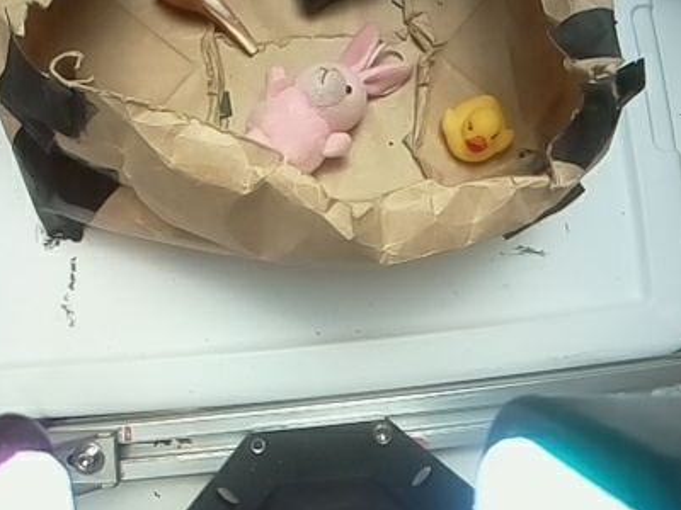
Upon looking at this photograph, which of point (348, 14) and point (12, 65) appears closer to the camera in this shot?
point (12, 65)

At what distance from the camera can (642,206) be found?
0.321 meters

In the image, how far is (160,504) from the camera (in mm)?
277

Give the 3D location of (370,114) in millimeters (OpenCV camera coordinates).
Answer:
(16, -75, 306)

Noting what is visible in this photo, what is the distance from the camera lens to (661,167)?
0.324 metres

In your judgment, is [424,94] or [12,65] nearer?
[12,65]

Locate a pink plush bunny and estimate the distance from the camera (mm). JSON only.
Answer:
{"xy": [319, 107], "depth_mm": 272}

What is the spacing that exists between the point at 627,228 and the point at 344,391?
176 mm

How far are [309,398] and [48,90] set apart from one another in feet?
0.634

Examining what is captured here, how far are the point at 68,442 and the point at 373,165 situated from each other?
0.709ft

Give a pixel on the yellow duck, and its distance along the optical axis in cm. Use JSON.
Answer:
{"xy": [475, 131], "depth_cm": 28.8}

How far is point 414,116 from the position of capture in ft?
1.012

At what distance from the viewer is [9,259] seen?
27.8cm

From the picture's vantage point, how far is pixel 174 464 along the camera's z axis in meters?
0.279

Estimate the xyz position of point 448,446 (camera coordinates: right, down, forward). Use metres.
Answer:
(0.056, 0.099, 0.298)

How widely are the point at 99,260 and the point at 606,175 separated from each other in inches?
10.93

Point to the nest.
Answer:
(251, 201)

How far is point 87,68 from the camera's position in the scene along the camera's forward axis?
0.287 metres

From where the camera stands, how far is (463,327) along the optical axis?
304 mm
